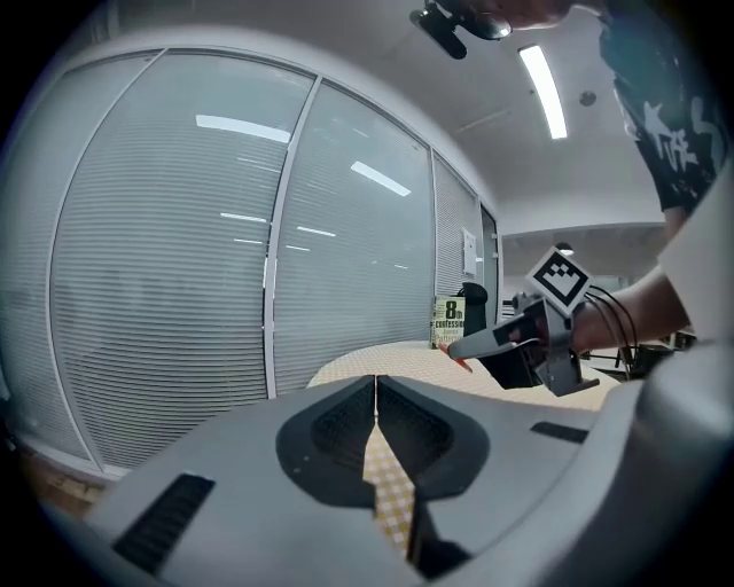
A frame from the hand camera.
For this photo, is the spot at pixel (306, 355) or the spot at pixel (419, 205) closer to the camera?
The spot at pixel (306, 355)

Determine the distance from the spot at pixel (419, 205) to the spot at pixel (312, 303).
Approximately 101.1 cm

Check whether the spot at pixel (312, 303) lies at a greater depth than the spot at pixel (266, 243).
Yes

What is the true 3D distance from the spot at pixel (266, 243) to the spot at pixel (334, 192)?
Approximately 41.4 cm

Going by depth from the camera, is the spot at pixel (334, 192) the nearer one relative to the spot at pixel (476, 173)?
Yes

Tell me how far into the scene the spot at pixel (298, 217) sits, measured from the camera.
Approximately 68.3 cm

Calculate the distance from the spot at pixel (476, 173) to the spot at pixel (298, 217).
Approximately 263.4 cm

